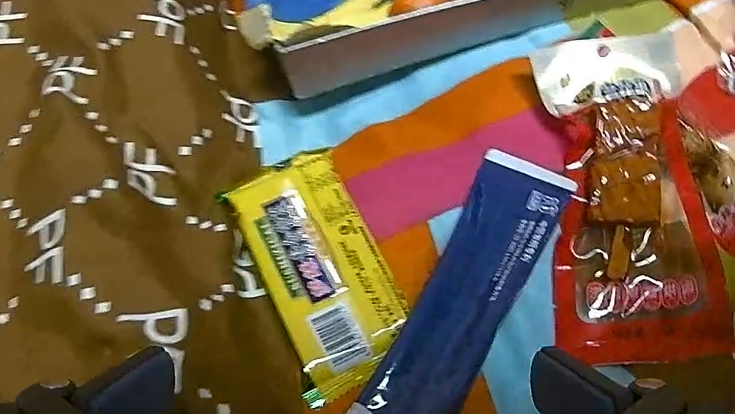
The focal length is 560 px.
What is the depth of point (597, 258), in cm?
22.5
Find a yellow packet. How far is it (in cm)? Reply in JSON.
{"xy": [327, 277], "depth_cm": 22.7}
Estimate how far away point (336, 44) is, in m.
0.273
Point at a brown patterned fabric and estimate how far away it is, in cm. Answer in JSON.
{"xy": [11, 116], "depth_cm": 24.6}
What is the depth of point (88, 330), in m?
0.188
